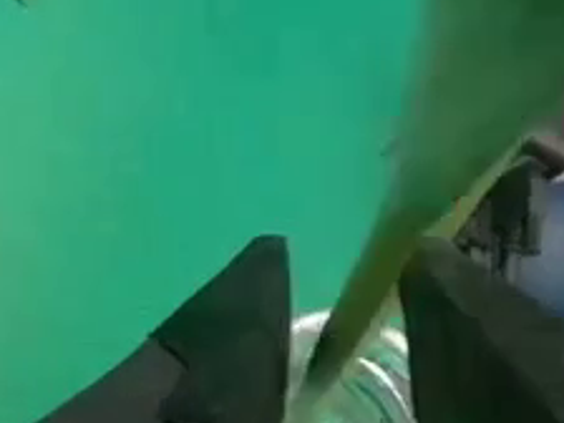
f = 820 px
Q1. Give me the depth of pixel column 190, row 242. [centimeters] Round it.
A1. Depth: 30 cm.

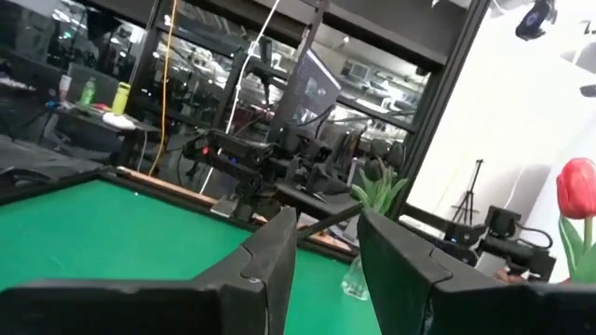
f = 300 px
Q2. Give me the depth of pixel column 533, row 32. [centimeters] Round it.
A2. Depth: 224 cm.

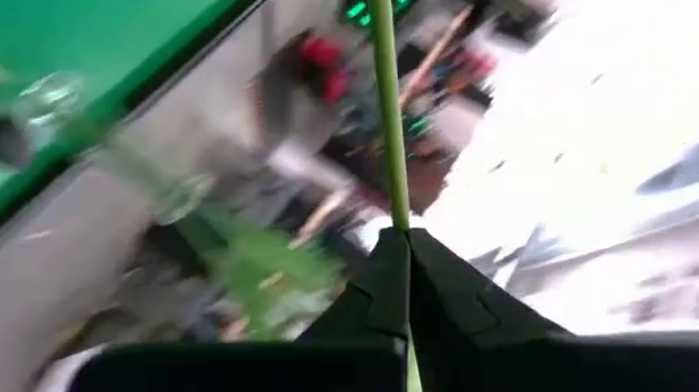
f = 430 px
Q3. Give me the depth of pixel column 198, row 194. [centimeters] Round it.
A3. Depth: 35 cm.

